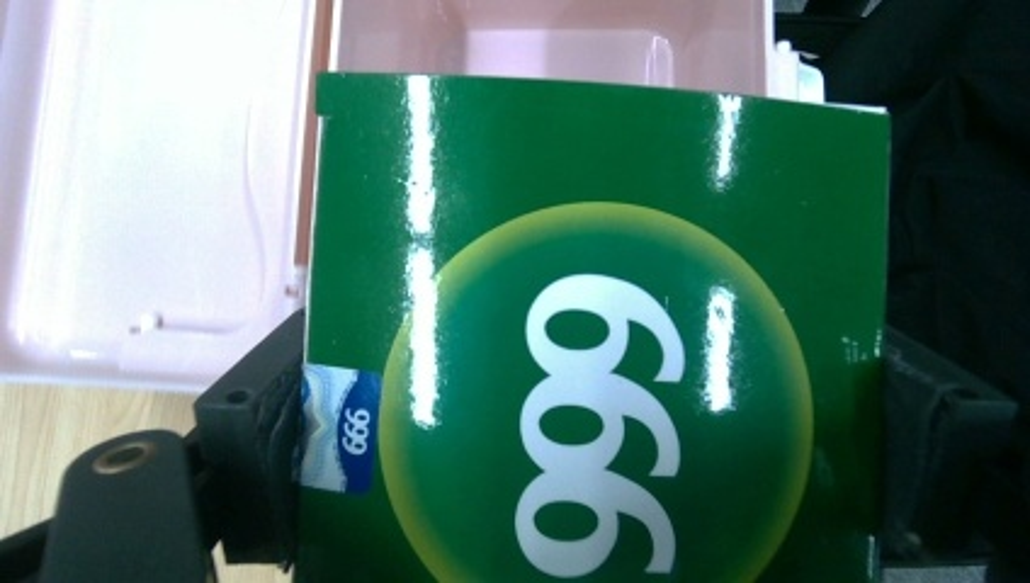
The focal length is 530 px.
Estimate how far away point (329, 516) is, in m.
0.072
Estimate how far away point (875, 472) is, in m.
0.072
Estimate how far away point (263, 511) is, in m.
0.067
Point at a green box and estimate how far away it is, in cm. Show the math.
Position in the image: (598, 280)
Endpoints: (309, 326), (880, 343)
Size in the image = √((880 − 309)² + (343 − 326)²) = 571 px
Actual size ≈ 7.9 cm
Depth = focal length × actual size / size in the image = 530 × 7.9 / 571 = 7.3 cm
